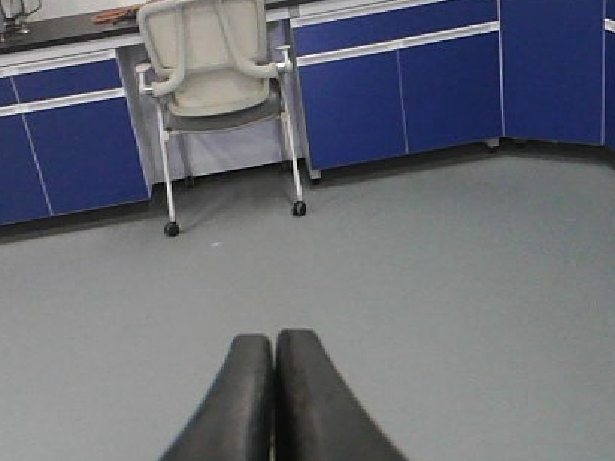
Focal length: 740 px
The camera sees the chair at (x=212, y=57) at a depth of 248 cm.
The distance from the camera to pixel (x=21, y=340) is 213 cm.
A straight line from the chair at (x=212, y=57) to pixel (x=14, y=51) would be 72 cm long.
